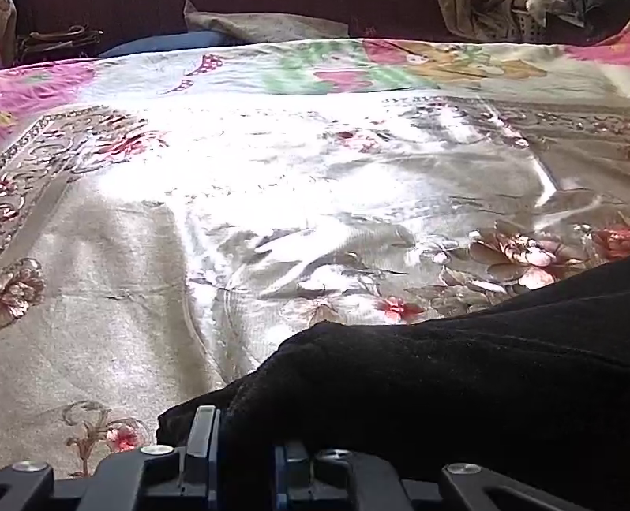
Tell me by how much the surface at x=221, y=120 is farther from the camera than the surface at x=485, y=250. approximately 262 mm
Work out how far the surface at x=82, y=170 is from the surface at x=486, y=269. approximately 415 mm
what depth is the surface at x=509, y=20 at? approximately 2005 mm
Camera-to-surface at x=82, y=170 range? approximately 584 mm
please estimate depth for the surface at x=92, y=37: approximately 1826 mm
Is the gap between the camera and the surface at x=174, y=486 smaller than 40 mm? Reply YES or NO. NO
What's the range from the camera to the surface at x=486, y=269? approximately 457 mm
